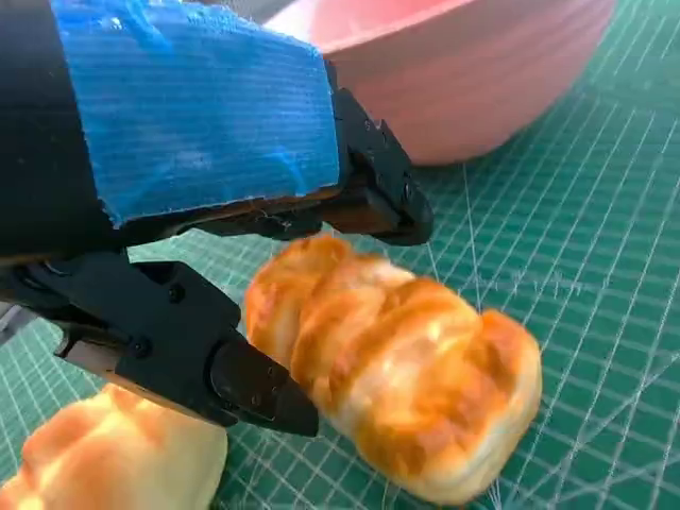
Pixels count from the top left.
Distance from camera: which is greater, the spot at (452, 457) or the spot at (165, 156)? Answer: the spot at (452, 457)
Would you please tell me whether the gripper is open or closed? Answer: The gripper is open.
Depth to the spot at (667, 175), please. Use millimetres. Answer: approximately 173 mm
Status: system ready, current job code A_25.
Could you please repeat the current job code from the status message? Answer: A_25
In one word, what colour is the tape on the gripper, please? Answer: Blue
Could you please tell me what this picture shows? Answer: A black robotic gripper is positioned over a golden-brown bread roll on a gridded mat, with another bread item and a bowl nearby.
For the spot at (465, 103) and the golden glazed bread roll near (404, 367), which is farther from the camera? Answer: the spot at (465, 103)
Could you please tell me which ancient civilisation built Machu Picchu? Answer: The Inca
